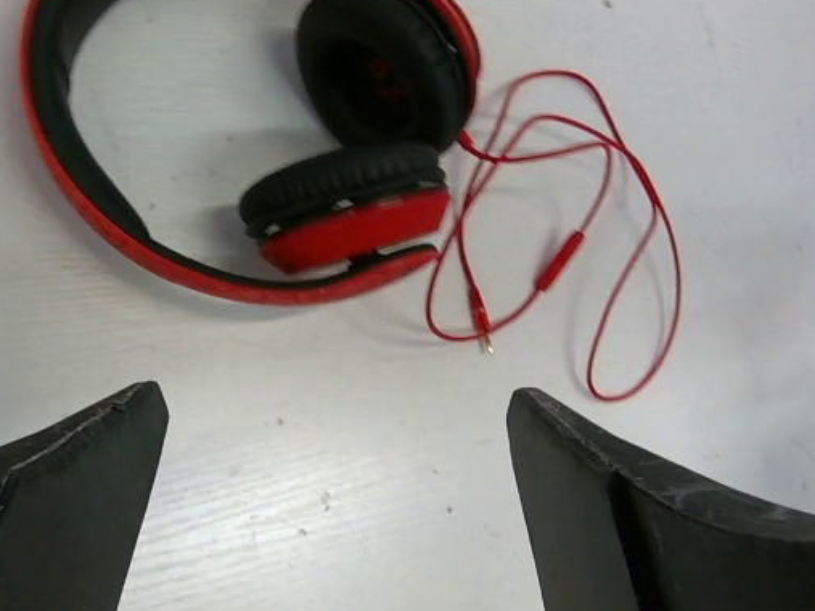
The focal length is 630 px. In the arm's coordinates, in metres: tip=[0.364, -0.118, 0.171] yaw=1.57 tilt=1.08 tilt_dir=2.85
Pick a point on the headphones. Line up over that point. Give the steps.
Headphones: pixel (388, 49)
Going straight down, the gripper lands at: (182, 402)
Gap right in the image ≈ 0.059 m
Gap up in the image ≈ 0.144 m
Image right, in the arm's axes = (cos(yaw), sin(yaw)) = (cos(1.57), sin(1.57)) = (0.001, 1.000)
Image up, in the arm's axes = (-sin(yaw), cos(yaw)) = (-1.000, 0.001)
Move = gap right × image right + gap up × image up = 0.059 × (0.001, 1.000) + 0.144 × (-1.000, 0.001) = (-0.144, 0.059) m
Goal = tip + move = (0.364, -0.118) + (-0.144, 0.059) = (0.220, -0.059) m
Length of the move = √((-0.144)² + 0.059²) = 0.156 m
Lined up to begin with (within 0.02 m)? 0.156 ≥ 0.02, so no
